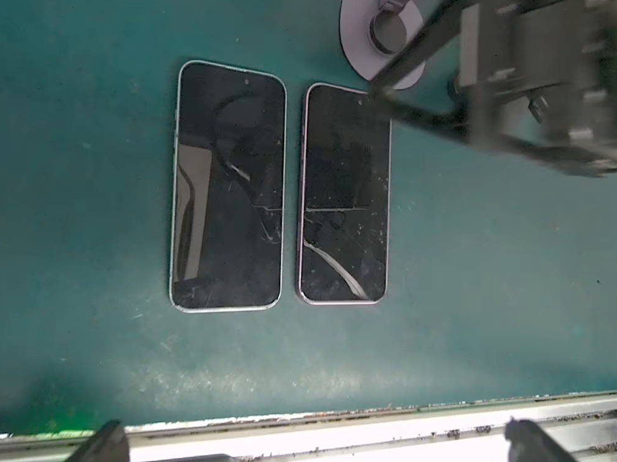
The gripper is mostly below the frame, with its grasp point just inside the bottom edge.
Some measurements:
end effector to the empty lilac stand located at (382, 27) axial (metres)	0.293
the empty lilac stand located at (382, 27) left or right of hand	right
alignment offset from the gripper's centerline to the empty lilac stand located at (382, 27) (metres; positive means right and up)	(0.058, 0.063)
